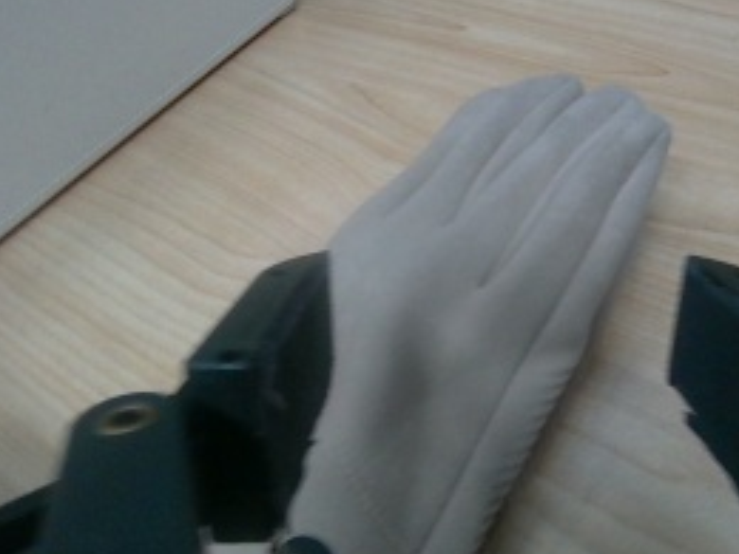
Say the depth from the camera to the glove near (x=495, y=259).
16.2 centimeters
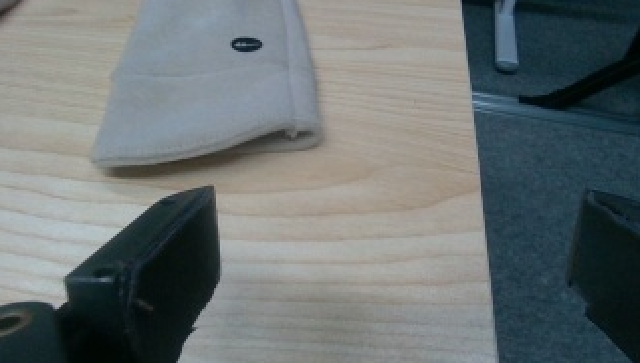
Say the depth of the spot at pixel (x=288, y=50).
21.5 centimeters
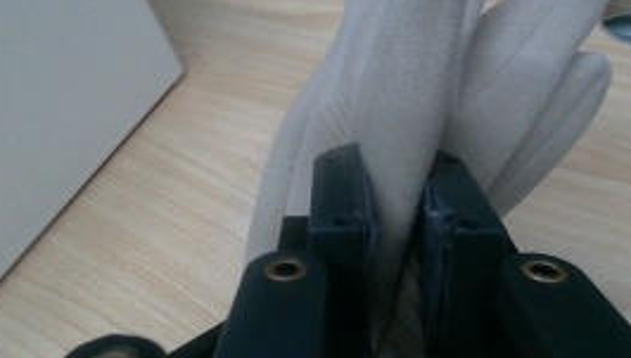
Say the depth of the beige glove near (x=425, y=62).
9.3 centimeters
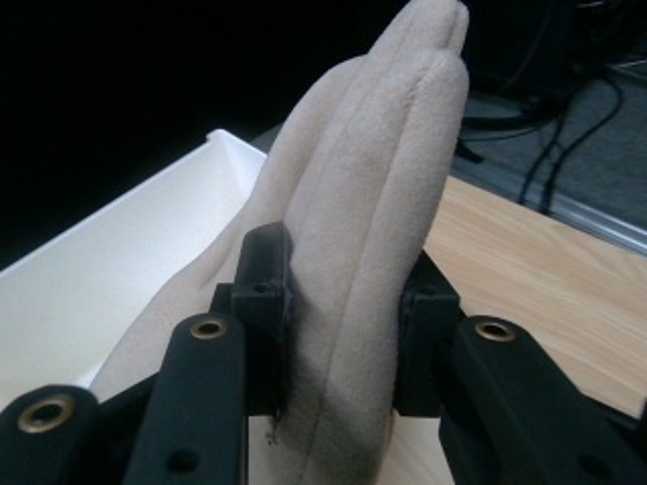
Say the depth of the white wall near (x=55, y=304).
34.5 centimeters
